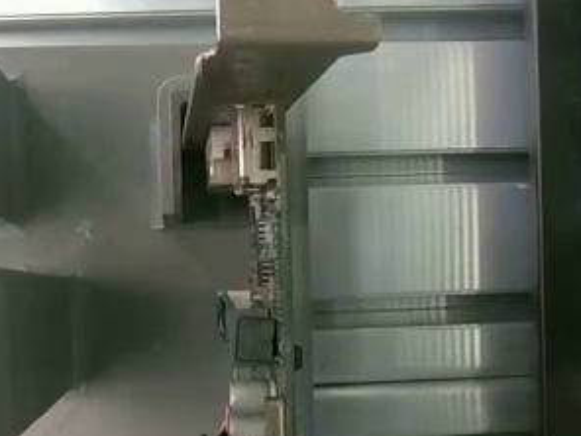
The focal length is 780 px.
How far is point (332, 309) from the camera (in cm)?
21.7
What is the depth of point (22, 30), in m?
0.21
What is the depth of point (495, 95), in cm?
21.5
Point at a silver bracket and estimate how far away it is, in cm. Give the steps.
Location: (283, 32)
Endpoints: (219, 39), (376, 44)
Apparent size = sqrt((376 - 219)^2 + (44 - 39)^2) = 157 px
True size ≈ 1.8 cm
Distance = focal length * true size / apparent size = 780 * 1.8 / 157 = 8.9 cm
